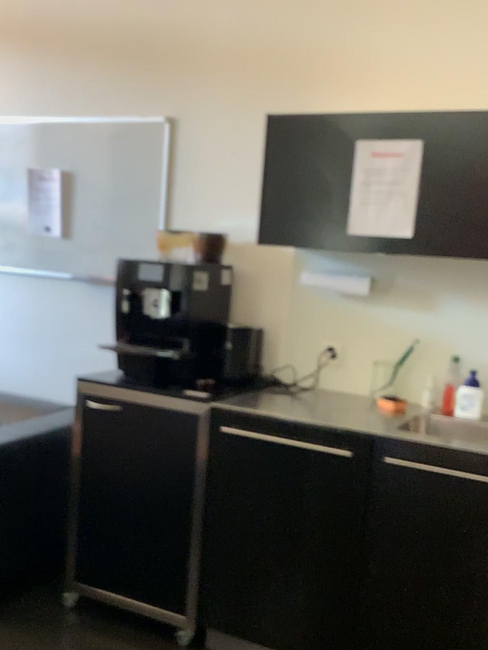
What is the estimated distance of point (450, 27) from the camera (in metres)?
2.88

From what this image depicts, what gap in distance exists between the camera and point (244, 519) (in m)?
2.67

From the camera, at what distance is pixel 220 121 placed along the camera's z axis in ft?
10.8

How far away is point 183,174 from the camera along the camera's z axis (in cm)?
339

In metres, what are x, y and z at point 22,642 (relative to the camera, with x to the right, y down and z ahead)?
(-0.77, 1.10, 2.73)

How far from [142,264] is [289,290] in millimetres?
583

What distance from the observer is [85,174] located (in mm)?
3596

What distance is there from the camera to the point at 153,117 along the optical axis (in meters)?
3.43

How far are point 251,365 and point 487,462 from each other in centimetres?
118

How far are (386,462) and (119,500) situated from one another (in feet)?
3.36

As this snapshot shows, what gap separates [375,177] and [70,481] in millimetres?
1548

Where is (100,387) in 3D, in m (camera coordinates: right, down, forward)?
(-0.52, 0.23, 2.95)

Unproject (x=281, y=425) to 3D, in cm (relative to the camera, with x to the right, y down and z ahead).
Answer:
(12, 32, 259)

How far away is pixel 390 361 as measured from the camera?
120 inches

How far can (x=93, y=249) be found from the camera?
359cm

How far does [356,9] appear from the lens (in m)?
3.03
